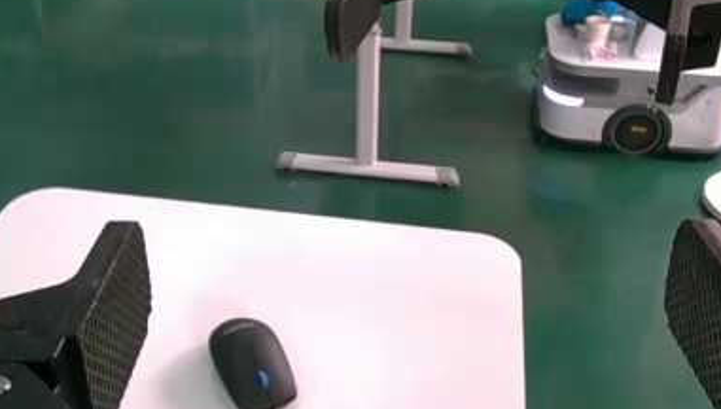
Tell me if the spot at column 716, row 294 is beyond 6 centimeters from the camera. (Y/N)
Y
Compute the depth of the spot at column 483, row 402 in camera coordinates.
about 70.8 centimeters
How far into the scene is the spot at column 392, row 271, counting from the camera?
about 85.5 centimeters
Estimate depth: the spot at column 653, row 4.
about 28.1 centimeters
